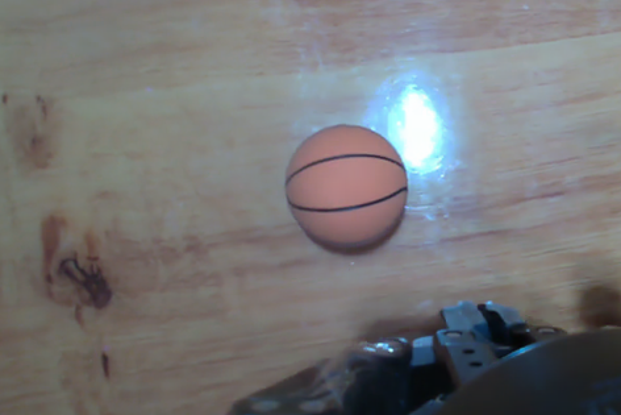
Operator: What's the minimum gripper opening that fits around the basketball? Tell me briefly.
Robot: 5.7 cm, roughly.
